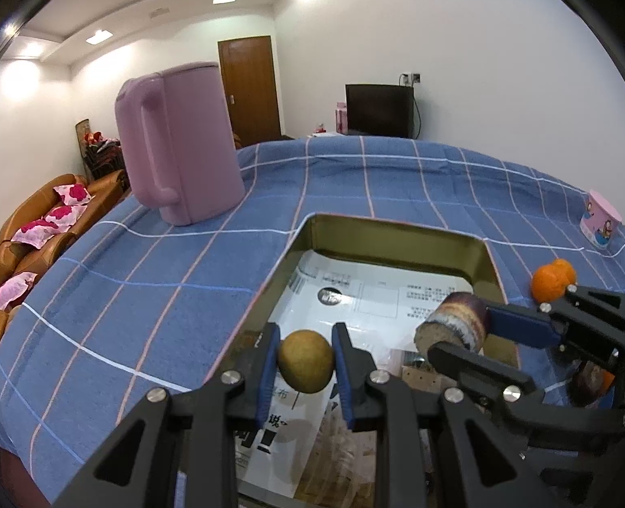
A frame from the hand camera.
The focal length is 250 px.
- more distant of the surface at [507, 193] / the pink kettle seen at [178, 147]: the surface at [507, 193]
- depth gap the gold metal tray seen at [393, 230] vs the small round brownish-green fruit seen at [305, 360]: 96 millimeters
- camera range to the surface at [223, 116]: 278 millimeters
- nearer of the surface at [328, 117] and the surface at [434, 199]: the surface at [434, 199]
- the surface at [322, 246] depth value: 224 millimeters
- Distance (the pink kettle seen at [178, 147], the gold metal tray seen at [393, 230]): 255 millimeters
